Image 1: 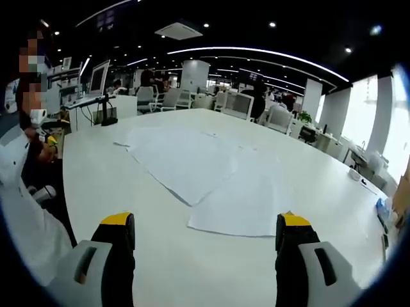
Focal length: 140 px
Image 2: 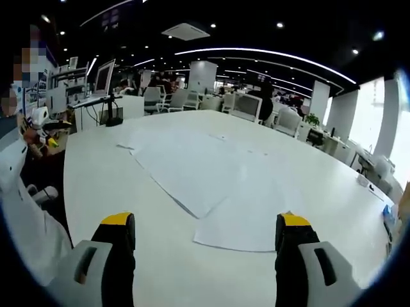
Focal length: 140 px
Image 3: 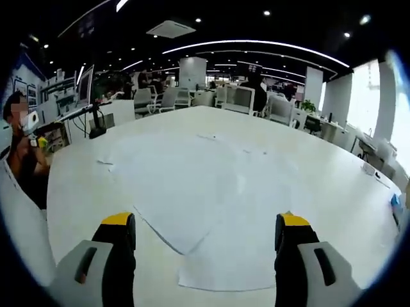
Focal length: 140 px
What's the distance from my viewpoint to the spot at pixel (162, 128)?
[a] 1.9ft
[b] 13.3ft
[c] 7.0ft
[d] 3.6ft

[a] 1.9ft

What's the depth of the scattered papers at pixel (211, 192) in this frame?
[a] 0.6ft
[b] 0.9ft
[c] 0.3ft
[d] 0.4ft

[b] 0.9ft

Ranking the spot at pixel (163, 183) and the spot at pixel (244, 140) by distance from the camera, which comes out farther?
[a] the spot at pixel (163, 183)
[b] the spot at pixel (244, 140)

[b] the spot at pixel (244, 140)

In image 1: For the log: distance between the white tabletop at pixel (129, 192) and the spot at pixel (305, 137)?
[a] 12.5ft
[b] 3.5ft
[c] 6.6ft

[a] 12.5ft

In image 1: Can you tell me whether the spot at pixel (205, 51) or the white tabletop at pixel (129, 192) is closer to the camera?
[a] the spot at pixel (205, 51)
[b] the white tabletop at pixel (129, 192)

[b] the white tabletop at pixel (129, 192)

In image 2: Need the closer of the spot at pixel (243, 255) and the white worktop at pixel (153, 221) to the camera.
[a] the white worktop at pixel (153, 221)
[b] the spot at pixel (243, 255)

[b] the spot at pixel (243, 255)

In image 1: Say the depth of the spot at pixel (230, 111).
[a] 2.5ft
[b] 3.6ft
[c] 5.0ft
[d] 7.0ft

[d] 7.0ft

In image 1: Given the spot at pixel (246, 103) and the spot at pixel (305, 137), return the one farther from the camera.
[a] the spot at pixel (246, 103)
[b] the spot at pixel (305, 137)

[b] the spot at pixel (305, 137)

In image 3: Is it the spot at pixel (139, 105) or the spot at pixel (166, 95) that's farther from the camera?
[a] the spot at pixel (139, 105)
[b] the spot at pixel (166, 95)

[a] the spot at pixel (139, 105)

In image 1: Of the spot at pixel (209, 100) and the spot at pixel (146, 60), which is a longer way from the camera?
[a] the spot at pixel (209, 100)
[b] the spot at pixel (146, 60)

[b] the spot at pixel (146, 60)

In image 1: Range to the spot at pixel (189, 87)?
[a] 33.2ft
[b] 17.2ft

[b] 17.2ft

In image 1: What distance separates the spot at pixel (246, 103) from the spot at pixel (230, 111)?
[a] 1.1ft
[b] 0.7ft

[a] 1.1ft

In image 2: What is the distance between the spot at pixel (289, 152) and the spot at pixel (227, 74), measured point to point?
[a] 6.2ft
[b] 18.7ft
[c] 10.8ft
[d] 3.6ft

[b] 18.7ft

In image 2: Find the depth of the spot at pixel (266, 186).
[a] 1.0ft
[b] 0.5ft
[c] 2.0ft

[a] 1.0ft

